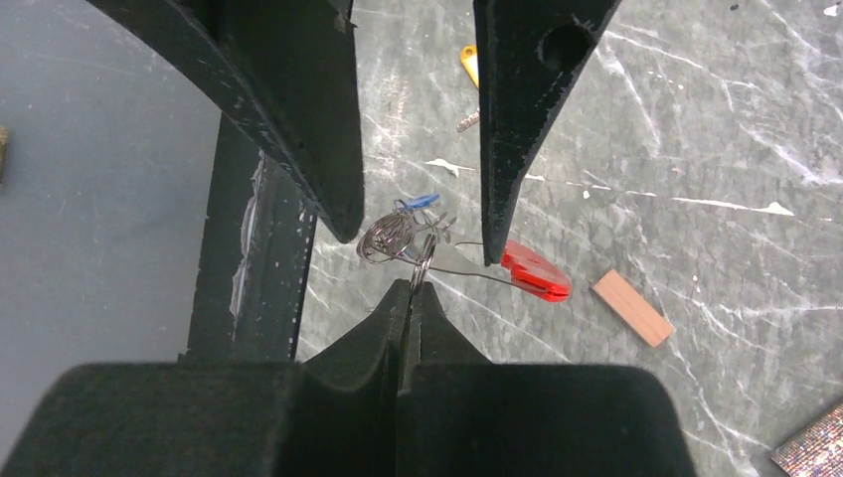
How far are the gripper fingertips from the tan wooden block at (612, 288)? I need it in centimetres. Around 28.9 cm.
